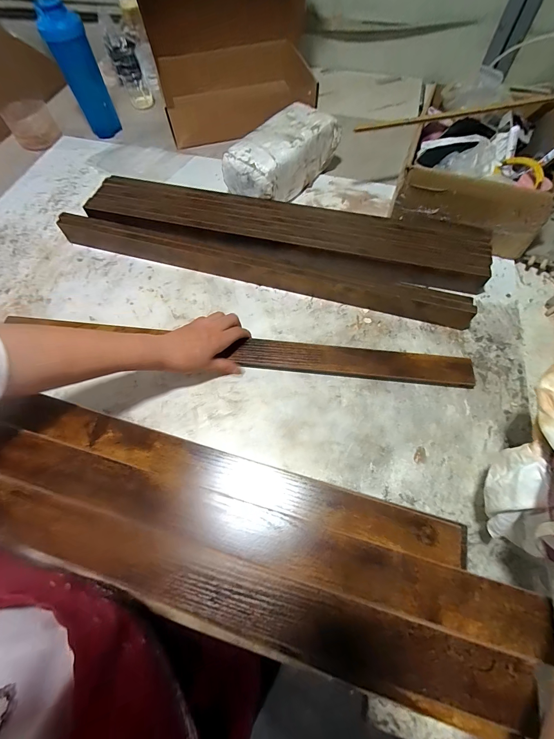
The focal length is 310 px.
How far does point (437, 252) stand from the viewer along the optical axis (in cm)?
52.6

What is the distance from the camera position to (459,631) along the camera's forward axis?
9.62 inches

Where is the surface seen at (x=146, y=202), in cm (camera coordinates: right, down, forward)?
(-25.6, -32.7, 60.1)

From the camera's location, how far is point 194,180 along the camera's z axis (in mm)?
712

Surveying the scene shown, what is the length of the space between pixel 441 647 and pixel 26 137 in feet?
4.10

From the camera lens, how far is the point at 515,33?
29.81 inches

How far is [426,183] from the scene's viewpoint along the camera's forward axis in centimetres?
51.6

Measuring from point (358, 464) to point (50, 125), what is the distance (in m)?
1.13

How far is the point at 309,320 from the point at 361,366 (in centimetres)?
12.2

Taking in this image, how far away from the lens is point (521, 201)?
1.611ft

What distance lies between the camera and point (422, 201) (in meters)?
0.54

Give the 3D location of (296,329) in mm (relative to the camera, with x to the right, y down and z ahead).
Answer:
(33, -66, 511)

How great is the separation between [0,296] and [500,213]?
2.909 feet

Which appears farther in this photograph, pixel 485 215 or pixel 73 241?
pixel 73 241

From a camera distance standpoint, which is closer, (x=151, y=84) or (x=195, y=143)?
(x=195, y=143)

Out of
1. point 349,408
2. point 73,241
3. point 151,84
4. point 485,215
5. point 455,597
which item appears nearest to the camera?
point 455,597

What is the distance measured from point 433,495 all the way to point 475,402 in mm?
157

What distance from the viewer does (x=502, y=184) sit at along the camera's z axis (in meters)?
0.48

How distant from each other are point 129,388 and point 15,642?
0.32 meters

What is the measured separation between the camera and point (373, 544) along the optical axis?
0.906 feet

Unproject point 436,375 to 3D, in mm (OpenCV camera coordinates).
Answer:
(235, 10, 452)

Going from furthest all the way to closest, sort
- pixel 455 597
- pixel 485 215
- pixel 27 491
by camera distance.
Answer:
pixel 485 215, pixel 27 491, pixel 455 597

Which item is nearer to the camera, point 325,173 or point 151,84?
point 325,173
